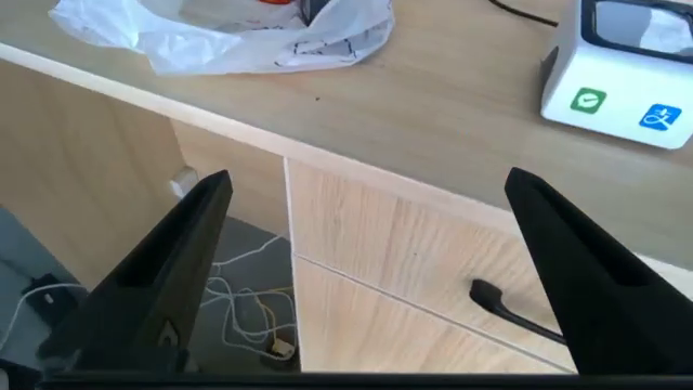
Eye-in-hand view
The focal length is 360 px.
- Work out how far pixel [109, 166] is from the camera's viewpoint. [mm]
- Its depth is about 1014 millimetres.
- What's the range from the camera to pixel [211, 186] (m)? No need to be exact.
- It's roughly 0.11 metres from the lens.
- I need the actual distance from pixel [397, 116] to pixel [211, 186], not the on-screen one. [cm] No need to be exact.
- About 17 centimetres, straight-line.
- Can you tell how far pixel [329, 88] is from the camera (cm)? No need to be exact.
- Depth: 27 centimetres.
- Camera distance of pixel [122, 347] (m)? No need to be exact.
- 0.06 metres, roughly.
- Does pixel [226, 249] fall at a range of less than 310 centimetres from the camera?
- Yes
